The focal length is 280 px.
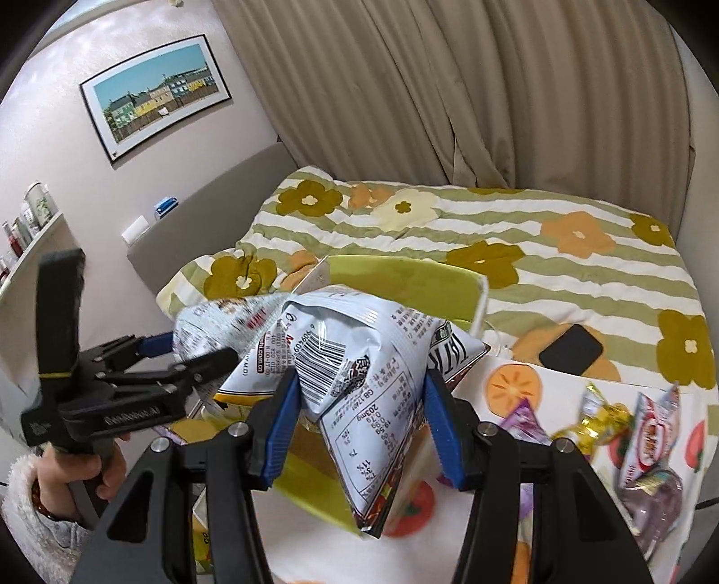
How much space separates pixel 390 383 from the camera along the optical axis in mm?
99

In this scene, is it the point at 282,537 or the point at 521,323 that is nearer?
the point at 282,537

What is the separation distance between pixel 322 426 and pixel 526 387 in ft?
1.037

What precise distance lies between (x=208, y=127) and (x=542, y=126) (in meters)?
1.561

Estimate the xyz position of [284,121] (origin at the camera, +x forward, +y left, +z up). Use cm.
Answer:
(126.6, 42.4, 105.2)

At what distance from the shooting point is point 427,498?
255mm

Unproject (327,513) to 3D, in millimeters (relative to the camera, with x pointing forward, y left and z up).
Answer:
(173, 26, -165)

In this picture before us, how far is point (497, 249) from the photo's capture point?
2.465 ft

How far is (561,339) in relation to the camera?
1.668 ft

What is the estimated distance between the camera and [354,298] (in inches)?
4.69

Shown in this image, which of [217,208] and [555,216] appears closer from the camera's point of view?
[555,216]

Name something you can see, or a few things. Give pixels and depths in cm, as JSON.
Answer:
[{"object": "white snack bag", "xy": [360, 355], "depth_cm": 10.4}, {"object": "persimmon-print cloth", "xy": [512, 387], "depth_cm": 31.2}]

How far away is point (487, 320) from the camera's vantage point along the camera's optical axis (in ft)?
1.960

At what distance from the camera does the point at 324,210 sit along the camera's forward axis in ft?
3.806

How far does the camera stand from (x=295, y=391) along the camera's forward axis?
10.4 centimetres

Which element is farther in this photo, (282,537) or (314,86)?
(314,86)

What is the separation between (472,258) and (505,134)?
2.225 feet

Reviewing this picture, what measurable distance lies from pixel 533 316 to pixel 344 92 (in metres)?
1.278
